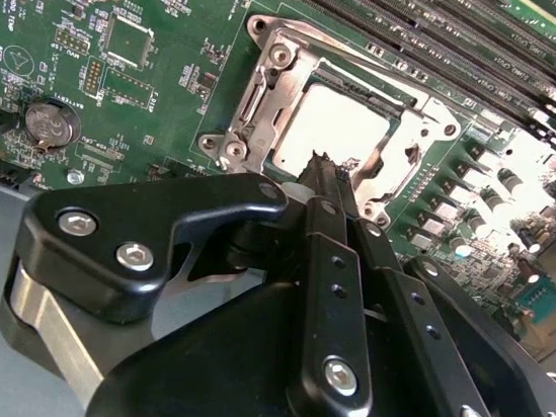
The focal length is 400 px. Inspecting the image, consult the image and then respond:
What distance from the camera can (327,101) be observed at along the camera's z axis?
16.5 cm

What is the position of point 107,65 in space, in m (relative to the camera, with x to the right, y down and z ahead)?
(-0.071, -0.060, 0.170)

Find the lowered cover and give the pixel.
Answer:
[272,73]

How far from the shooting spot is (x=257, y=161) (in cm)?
18.2

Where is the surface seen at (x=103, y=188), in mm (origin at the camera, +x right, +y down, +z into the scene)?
(-36, -4, 83)

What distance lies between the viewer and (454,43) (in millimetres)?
155

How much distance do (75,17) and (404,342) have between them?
0.552ft

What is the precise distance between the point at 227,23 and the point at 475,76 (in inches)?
4.11

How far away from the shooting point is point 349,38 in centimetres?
15.8

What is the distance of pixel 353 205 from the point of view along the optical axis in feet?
0.437

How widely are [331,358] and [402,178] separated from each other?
13.0 centimetres

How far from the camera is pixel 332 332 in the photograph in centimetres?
7.1

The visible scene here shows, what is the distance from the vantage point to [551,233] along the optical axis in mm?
204

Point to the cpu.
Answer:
[335,130]

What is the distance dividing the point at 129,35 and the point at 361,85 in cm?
9.7

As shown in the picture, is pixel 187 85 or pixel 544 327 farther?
pixel 544 327

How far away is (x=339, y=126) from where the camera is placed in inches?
6.68

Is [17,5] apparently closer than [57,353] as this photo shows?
No

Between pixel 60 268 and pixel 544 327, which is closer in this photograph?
pixel 60 268
